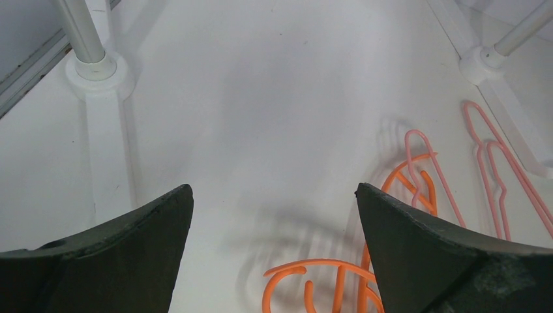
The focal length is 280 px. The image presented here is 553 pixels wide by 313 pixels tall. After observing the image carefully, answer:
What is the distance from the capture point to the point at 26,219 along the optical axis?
239mm

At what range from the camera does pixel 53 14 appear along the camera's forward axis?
35.4 centimetres

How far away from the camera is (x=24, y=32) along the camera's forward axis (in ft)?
1.10

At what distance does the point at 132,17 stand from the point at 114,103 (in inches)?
5.78

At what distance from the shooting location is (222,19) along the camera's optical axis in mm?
380

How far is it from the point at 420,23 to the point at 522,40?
144mm

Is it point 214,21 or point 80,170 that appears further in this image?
point 214,21

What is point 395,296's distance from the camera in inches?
4.09

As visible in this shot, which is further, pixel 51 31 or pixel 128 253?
pixel 51 31

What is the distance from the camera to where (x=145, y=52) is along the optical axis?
0.33 meters

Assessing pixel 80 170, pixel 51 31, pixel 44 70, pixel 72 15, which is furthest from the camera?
pixel 51 31

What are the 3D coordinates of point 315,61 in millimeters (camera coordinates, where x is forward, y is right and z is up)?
(380, 52, 130)

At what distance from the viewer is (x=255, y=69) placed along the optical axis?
0.35 metres

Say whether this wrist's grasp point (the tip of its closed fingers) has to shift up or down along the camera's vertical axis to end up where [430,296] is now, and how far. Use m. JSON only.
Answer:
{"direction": "down", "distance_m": 0.022}

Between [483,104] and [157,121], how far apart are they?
0.45 m

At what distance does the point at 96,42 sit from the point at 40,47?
0.16 m

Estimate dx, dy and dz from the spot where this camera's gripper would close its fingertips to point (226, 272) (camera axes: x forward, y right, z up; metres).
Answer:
(0.103, -0.044, -0.086)

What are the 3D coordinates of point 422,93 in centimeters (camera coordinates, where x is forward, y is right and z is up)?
(39.5, 20.6, 9.1)

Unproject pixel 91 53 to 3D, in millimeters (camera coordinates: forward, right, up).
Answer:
(255, -171, 95)

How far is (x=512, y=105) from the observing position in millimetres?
395

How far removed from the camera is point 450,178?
1.125ft

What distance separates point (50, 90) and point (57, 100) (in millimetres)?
15

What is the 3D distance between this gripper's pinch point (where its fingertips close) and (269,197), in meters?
0.14

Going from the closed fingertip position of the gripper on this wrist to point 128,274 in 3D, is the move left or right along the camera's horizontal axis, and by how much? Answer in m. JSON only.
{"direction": "left", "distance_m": 0.044}

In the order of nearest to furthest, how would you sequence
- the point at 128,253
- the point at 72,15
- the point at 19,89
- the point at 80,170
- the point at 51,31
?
the point at 128,253
the point at 72,15
the point at 80,170
the point at 19,89
the point at 51,31

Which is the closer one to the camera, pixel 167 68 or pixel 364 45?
pixel 167 68

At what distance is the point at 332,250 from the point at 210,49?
27.9cm
